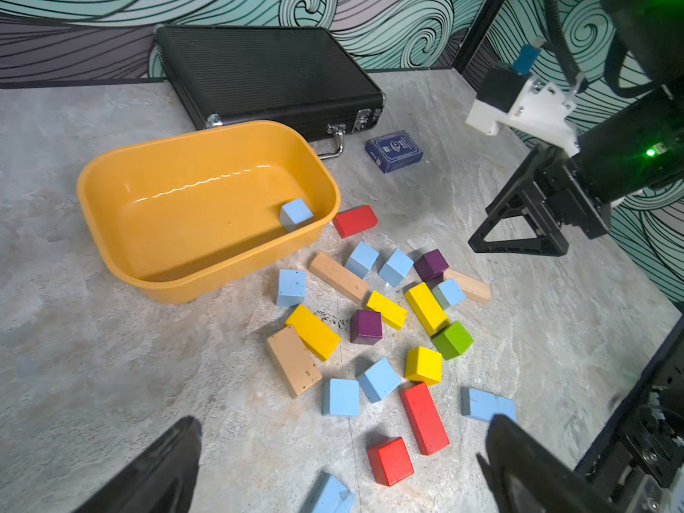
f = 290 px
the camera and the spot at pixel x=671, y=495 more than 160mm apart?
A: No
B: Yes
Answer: B
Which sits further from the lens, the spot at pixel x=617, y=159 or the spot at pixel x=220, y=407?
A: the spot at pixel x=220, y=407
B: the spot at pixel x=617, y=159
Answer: A
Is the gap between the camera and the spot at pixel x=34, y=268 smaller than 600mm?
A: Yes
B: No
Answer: A
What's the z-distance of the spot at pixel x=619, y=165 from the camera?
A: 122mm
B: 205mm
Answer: B
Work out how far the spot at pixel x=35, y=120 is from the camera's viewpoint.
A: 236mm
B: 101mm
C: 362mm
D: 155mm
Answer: C
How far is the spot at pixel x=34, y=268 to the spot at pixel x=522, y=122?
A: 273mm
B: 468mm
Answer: B
